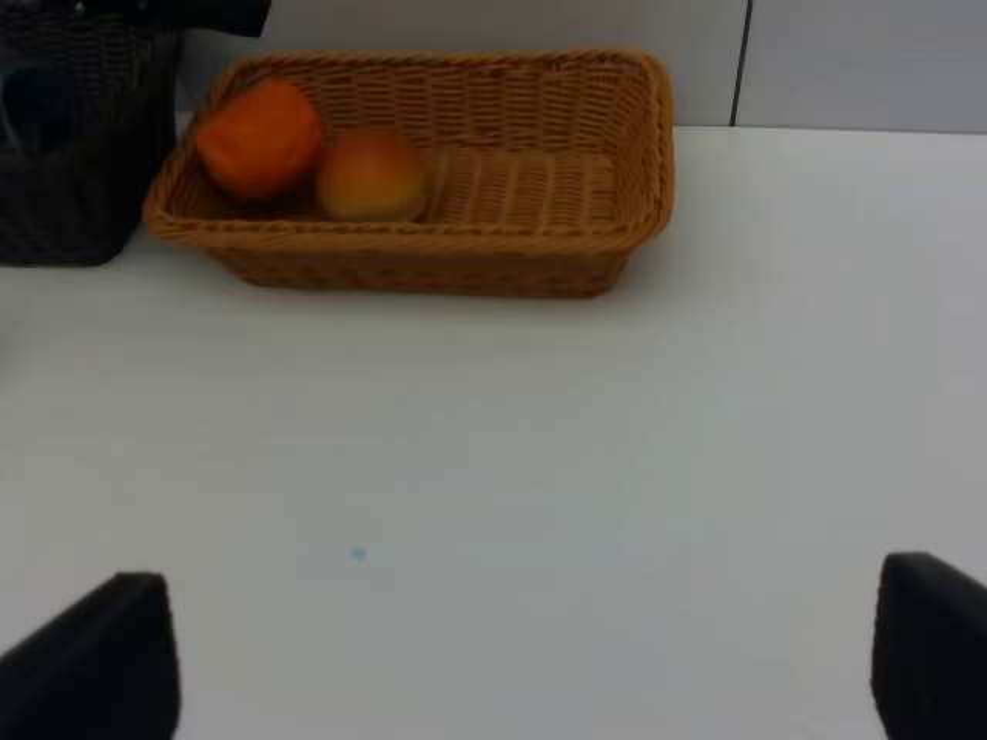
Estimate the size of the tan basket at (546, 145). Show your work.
True span ≈ 30.0 cm
Opposite edges: (161, 173), (673, 173)
Apparent span = 673 - 161 = 512 px
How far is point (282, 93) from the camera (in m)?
0.59
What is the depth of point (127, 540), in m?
0.46
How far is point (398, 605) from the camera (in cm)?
42.7
